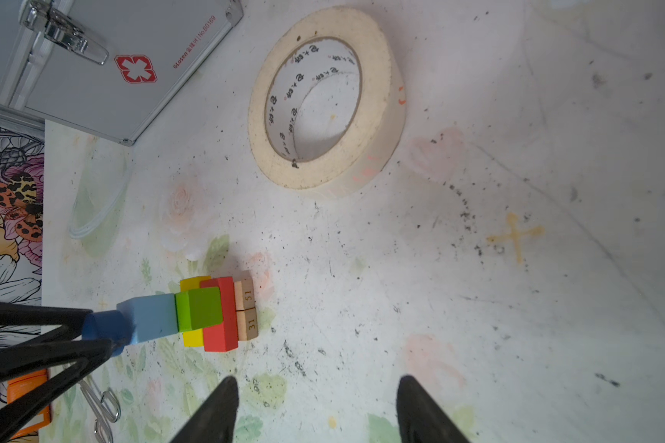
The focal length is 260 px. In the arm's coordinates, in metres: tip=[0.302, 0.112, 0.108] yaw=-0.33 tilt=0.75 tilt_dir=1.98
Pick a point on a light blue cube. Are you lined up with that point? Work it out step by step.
Light blue cube: at (149, 312)
Going straight down, the gripper lands at: (392, 329)
Error right in the picture ≈ -0.155 m
Error up in the picture ≈ 0.009 m
Picture right, in the arm's axes = (cos(yaw), sin(yaw)) = (cos(-0.33), sin(-0.33)) = (0.946, -0.324)
Picture up, in the arm's axes = (-sin(yaw), cos(yaw)) = (0.324, 0.946)
Move = error right × picture right + error up × picture up = -0.155 × (0.946, -0.324) + 0.009 × (0.324, 0.946) = (-0.144, 0.059) m
Target = tip + move = (0.302, 0.112) + (-0.144, 0.059) = (0.158, 0.171) m
Length of the move = √((-0.144)² + 0.059²) = 0.156 m
Lined up (within 0.02 m)? 0.156 ≥ 0.02, so no
